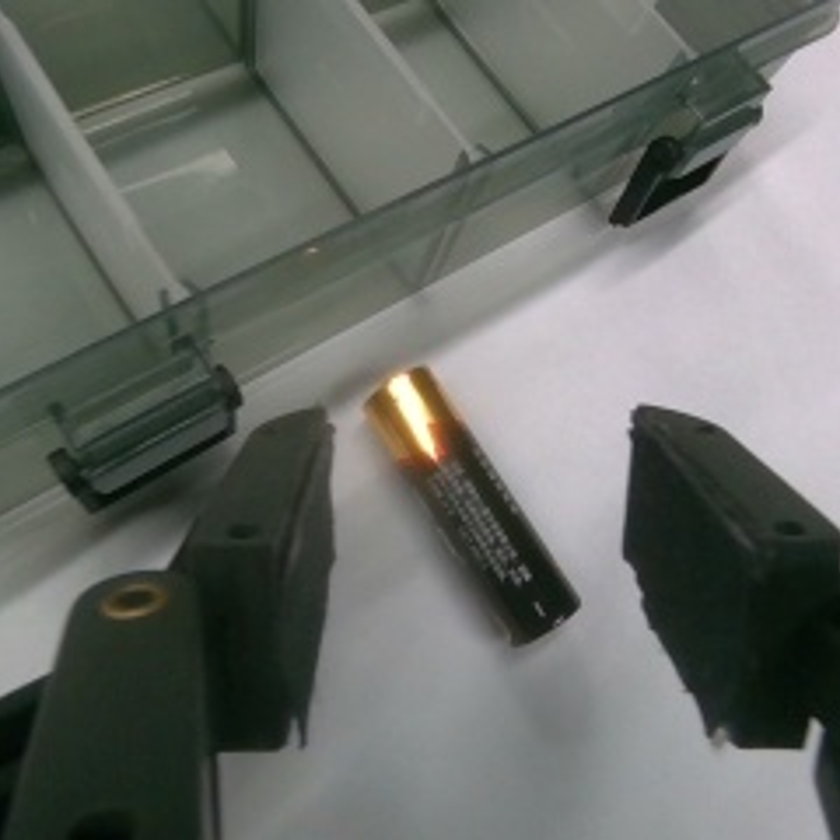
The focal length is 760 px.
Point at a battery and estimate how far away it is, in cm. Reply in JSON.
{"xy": [470, 526], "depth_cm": 12.7}
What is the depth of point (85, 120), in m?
0.15
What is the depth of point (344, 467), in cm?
13.7
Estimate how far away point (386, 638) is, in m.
0.13
